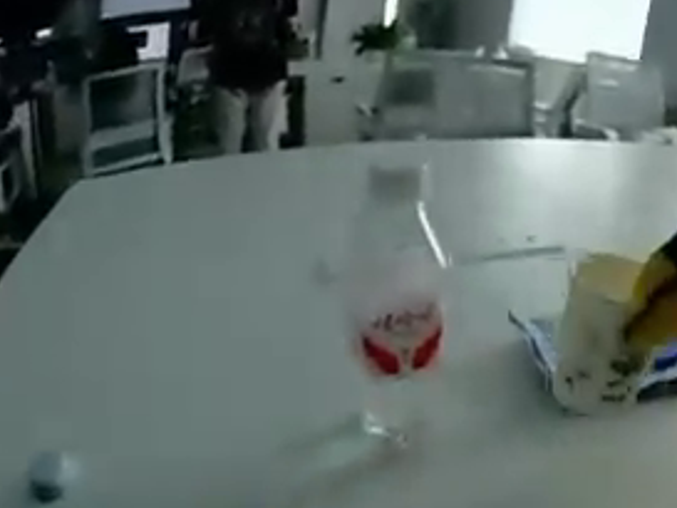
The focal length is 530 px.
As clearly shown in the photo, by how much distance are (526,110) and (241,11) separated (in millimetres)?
1524

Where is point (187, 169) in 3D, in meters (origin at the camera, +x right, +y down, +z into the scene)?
(-0.304, -0.161, 0.988)

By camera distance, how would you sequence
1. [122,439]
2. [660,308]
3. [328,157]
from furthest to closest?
[328,157] > [122,439] > [660,308]

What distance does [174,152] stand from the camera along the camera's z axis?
112.62 inches

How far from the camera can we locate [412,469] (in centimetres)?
30.1

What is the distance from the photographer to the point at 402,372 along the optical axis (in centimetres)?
28.6

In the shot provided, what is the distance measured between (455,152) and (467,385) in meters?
0.736

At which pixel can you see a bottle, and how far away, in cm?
[395,306], 27.1 cm

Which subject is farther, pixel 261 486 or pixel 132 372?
pixel 132 372

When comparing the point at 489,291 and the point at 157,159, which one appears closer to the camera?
the point at 489,291

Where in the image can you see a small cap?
(53,474)

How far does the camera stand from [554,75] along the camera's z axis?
3753 mm

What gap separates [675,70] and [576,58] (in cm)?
116.3

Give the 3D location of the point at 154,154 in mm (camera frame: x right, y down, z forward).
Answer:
(-988, -506, 2593)

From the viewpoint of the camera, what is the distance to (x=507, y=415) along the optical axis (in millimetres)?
336

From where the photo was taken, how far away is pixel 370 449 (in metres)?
0.321

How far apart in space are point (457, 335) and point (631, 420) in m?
0.162

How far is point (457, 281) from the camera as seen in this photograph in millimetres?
524

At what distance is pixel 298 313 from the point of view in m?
0.483

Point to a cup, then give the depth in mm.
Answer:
[591,340], 249 mm
